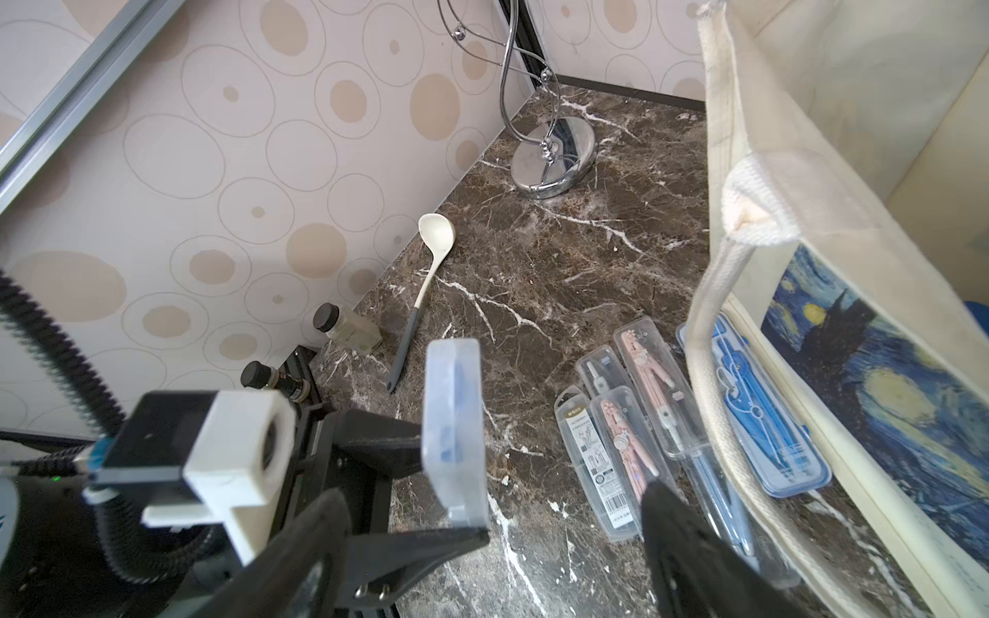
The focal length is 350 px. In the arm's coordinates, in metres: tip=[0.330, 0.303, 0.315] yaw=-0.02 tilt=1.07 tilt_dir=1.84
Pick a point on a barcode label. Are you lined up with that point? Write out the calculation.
Barcode label: pixel (606, 481)
Spot straight below the gripper: (642, 523)
Offset right in the picture ≈ -0.025 m
Offset up in the picture ≈ 0.032 m
Picture right, in the arm's axes = (cos(yaw), sin(yaw)) = (cos(-0.02), sin(-0.02)) = (1.000, -0.020)
Picture up, in the arm's axes = (-sin(yaw), cos(yaw)) = (0.020, 1.000)
Move = offset right × picture right + offset up × picture up = -0.025 × (1.000, -0.020) + 0.032 × (0.020, 1.000) = (-0.024, 0.033) m
New position = tip + move = (0.330, 0.303) + (-0.024, 0.033) = (0.306, 0.336) m
Distance to move = √((-0.024)² + 0.033²) = 0.041 m
Lined up (within 0.02 m)? 0.041 ≥ 0.02, so no
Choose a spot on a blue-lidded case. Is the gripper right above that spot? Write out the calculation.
Blue-lidded case: pixel (791, 468)
Spot straight below the gripper: (642, 523)
Offset right in the picture ≈ 0.123 m
Offset up in the picture ≈ 0.035 m
Picture right, in the arm's axes = (cos(yaw), sin(yaw)) = (cos(-0.02), sin(-0.02)) = (1.000, -0.020)
Picture up, in the arm's axes = (-sin(yaw), cos(yaw)) = (0.020, 1.000)
Move = offset right × picture right + offset up × picture up = 0.123 × (1.000, -0.020) + 0.035 × (0.020, 1.000) = (0.124, 0.033) m
New position = tip + move = (0.330, 0.303) + (0.124, 0.033) = (0.454, 0.336) m
Distance to move = √(0.124² + 0.033²) = 0.128 m
Lined up (within 0.02 m)? 0.128 ≥ 0.02, so no
